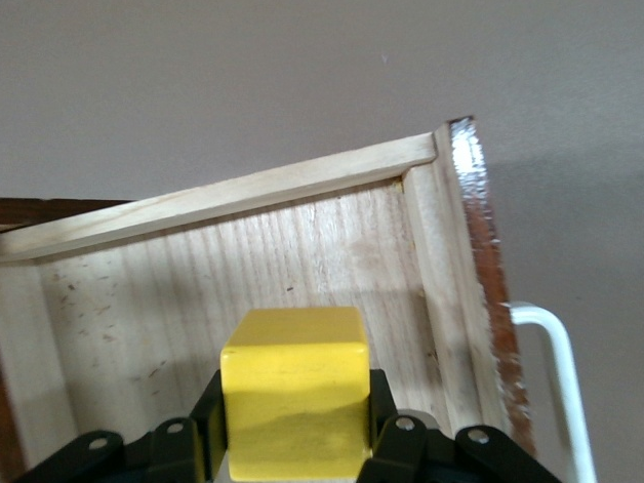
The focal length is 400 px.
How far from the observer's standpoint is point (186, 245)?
20.6 centimetres

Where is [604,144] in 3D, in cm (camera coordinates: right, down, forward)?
(19.8, -6.8, 27.4)

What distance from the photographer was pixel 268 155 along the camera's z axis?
1.042 ft

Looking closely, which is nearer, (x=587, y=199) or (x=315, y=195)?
(x=315, y=195)

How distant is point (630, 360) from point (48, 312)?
379mm

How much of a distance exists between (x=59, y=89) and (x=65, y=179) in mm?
78

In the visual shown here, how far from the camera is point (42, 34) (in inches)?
13.65

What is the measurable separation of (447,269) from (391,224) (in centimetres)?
4.5

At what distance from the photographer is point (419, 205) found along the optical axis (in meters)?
0.169

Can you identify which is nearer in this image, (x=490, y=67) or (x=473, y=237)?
(x=473, y=237)

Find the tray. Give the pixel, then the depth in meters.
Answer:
(252, 268), 0.208 meters

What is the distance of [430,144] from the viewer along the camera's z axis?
154 millimetres

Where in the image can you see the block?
[295,391]

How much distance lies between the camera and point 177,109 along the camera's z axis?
0.329 metres

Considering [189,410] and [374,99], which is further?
[374,99]

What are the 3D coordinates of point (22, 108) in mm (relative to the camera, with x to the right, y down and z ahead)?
(-269, -120, 356)

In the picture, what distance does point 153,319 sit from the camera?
21.0cm

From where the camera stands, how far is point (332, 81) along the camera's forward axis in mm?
303

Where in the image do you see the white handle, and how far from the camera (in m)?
(560,376), 0.174 m

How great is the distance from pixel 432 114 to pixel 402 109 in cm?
2.2
